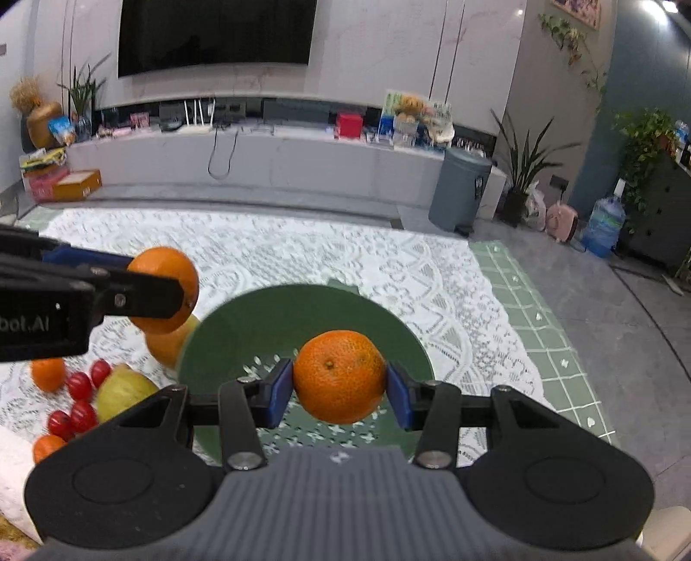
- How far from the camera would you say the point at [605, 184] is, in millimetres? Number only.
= 1770
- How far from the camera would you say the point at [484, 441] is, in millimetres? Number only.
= 278
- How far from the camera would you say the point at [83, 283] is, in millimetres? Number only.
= 69
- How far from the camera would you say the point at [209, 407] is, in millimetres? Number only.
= 85
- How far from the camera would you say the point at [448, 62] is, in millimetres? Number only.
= 1438
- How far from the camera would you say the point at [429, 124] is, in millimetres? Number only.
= 1627
